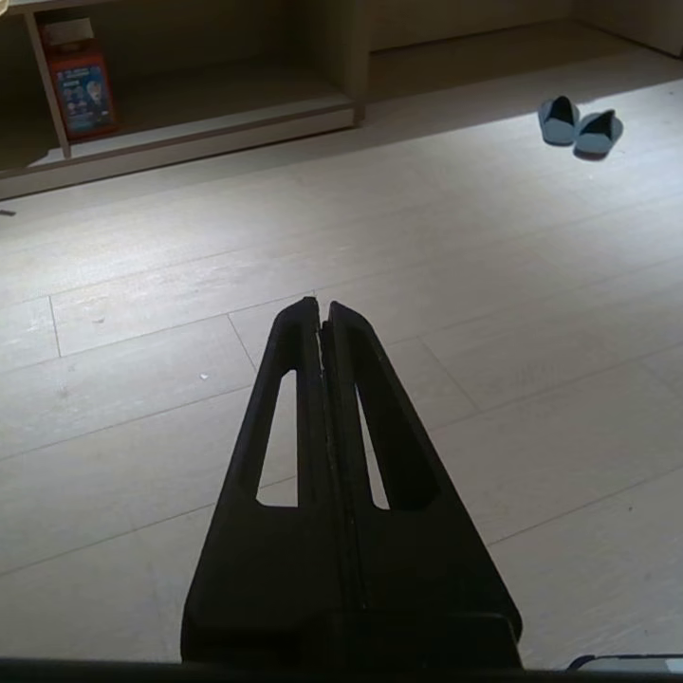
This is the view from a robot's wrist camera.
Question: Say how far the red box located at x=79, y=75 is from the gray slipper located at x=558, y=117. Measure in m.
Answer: 1.293

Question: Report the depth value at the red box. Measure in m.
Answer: 1.514

